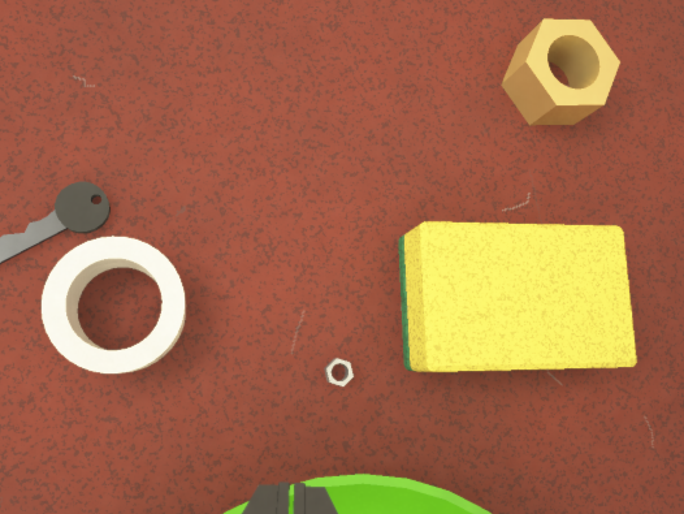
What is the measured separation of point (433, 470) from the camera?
224 mm

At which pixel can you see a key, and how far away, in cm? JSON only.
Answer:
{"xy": [63, 219], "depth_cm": 20.5}

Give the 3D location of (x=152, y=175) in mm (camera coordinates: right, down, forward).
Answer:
(-74, -32, 220)

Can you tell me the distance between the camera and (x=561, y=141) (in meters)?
0.267

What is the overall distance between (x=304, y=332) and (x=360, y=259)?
3.8 centimetres

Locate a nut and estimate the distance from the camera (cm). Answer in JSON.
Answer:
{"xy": [345, 379], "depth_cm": 21.8}

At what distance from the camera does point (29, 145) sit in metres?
0.210

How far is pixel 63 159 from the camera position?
0.212m

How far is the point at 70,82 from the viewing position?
0.219 meters

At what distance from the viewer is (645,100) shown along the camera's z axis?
282 millimetres

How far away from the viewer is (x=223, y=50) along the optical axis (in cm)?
23.6

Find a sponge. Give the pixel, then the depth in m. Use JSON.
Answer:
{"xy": [514, 297], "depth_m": 0.217}

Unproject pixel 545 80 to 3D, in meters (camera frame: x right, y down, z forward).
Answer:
(0.084, -0.073, 0.246)

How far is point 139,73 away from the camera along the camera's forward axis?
0.226 meters

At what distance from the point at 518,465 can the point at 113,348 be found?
0.167 m

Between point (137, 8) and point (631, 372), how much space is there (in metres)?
0.259

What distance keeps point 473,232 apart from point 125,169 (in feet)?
0.446
